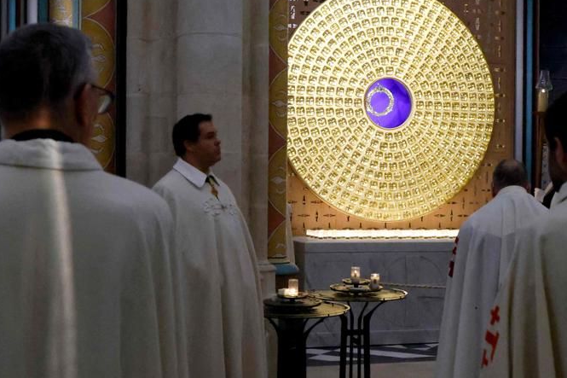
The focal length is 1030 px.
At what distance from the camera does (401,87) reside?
997cm

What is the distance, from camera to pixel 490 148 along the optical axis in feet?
33.2

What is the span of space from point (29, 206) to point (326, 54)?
7.91 metres

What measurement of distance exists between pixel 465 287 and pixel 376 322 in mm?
4692

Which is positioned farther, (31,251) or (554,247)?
(554,247)

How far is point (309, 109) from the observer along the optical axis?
951 centimetres

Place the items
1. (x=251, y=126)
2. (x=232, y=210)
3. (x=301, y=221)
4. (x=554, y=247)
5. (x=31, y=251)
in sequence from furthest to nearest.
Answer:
(x=301, y=221)
(x=251, y=126)
(x=232, y=210)
(x=554, y=247)
(x=31, y=251)

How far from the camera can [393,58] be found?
32.5 feet

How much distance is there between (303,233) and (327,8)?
206 cm

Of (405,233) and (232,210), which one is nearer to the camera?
(232,210)

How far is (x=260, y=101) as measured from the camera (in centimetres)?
648

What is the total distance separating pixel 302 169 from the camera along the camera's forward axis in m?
9.48

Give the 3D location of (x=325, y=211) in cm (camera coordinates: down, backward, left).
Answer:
(21, -966, -39)

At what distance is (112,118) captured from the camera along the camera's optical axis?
6424mm

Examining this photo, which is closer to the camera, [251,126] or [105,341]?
[105,341]

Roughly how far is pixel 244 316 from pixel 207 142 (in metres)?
0.85

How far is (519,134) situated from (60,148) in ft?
40.0

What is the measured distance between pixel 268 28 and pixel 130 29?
84 cm

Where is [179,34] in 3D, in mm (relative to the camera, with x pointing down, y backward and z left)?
(-882, -6148, 588)

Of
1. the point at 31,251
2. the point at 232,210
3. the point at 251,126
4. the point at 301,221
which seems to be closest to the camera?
the point at 31,251

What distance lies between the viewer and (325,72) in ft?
31.5

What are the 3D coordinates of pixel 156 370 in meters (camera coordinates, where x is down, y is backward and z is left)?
(0.33, -1.90, 0.23)

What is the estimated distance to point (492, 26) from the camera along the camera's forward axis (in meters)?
10.2
